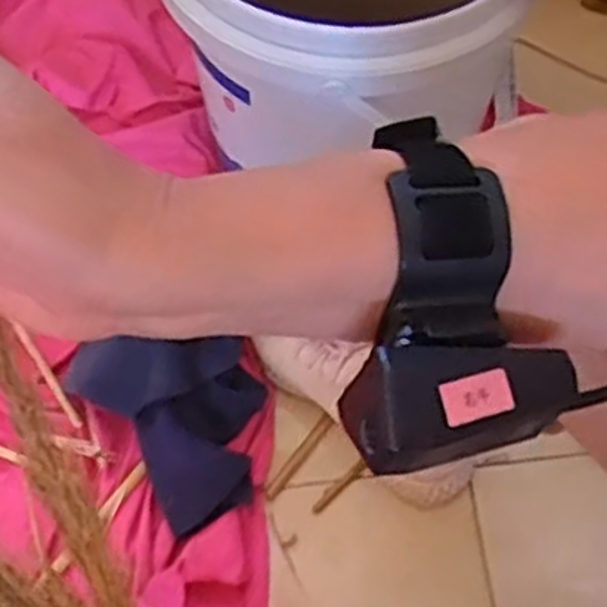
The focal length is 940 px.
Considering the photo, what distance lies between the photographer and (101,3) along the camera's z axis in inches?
37.83

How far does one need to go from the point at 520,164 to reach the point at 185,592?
0.514m

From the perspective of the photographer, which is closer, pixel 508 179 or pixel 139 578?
pixel 508 179

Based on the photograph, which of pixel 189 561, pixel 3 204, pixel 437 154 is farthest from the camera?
pixel 189 561

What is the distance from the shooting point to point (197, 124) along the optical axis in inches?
34.63

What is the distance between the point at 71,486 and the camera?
0.321 m

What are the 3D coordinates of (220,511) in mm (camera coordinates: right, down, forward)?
(-62, 155, 736)

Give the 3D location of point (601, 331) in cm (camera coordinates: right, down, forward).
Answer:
(9.9, 0.9, 31.0)

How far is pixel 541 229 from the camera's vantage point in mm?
280

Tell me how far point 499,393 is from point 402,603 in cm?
50.4

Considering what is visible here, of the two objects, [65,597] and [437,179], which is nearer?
[437,179]

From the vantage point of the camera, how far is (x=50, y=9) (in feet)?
3.133

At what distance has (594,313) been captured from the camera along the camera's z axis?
0.302 metres

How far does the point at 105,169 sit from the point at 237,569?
54.5 cm

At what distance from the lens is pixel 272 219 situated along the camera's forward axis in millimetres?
260

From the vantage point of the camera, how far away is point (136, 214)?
9.74 inches

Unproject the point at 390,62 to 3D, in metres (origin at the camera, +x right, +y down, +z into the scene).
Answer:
(0.056, -0.156, 0.594)

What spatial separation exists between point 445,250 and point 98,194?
99mm

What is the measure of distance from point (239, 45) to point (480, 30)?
0.520ft

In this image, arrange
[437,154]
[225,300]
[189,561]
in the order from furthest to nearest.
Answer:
[189,561] → [437,154] → [225,300]

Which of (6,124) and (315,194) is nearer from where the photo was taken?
(6,124)

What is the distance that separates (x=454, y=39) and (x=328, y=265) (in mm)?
367

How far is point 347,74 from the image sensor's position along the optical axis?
0.598 metres
